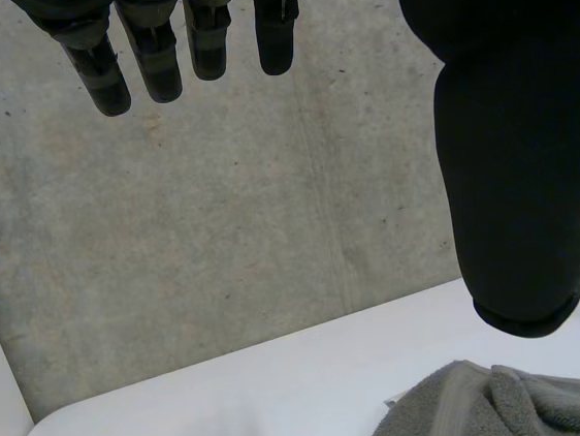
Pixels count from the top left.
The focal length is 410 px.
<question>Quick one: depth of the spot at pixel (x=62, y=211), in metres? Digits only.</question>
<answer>0.628</answer>
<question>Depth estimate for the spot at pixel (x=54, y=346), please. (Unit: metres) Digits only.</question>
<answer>0.652</answer>
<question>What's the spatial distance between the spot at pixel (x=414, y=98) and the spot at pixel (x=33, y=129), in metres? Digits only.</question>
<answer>0.619</answer>
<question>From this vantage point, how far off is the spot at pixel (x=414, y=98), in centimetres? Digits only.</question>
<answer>71.9</answer>
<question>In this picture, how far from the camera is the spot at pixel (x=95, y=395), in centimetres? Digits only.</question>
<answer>67.2</answer>
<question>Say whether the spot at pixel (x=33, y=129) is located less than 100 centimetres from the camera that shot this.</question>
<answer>yes</answer>
